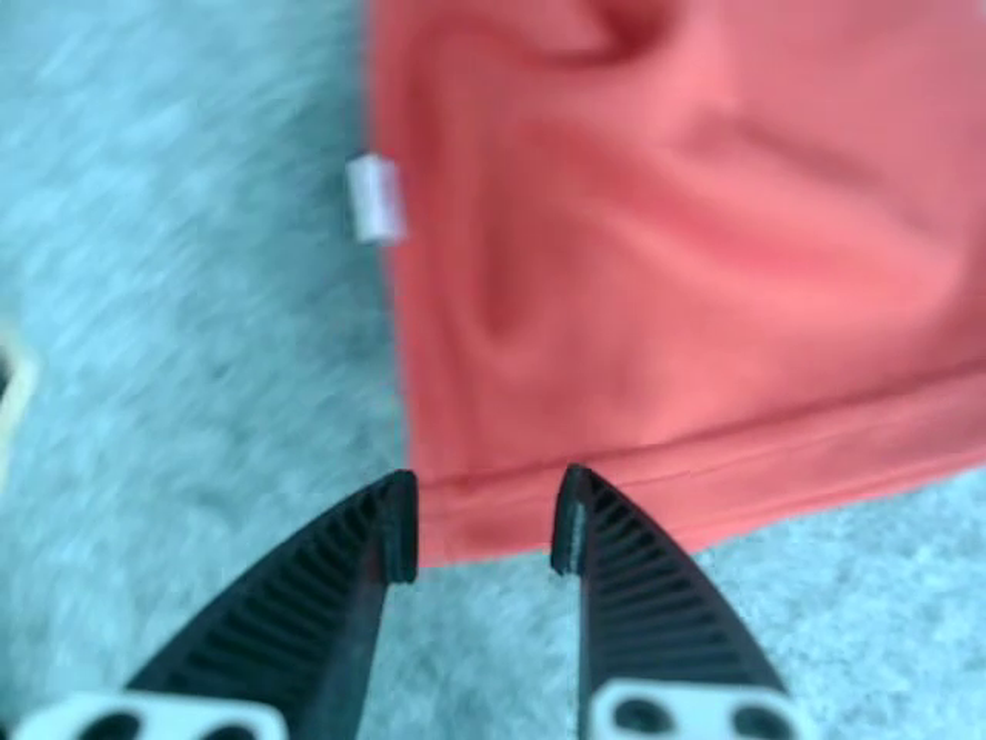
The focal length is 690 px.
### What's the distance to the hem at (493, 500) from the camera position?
14.7 centimetres

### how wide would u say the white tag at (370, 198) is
1.1 centimetres

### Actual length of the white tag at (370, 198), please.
2.0 centimetres

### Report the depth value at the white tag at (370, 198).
15.0 centimetres

